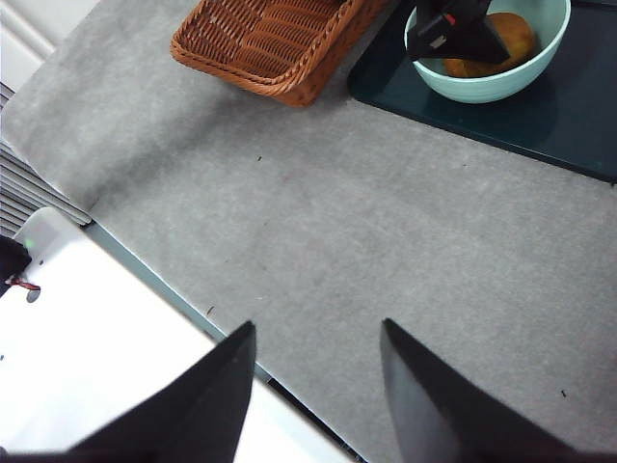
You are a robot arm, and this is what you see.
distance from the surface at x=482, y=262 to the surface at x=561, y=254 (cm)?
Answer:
Around 5.1 cm.
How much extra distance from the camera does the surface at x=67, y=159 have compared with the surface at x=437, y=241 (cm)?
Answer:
Around 21.4 cm.
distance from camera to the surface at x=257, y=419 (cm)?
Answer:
Around 32.9 cm.
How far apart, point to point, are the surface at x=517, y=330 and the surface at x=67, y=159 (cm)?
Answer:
Around 53.8 cm.
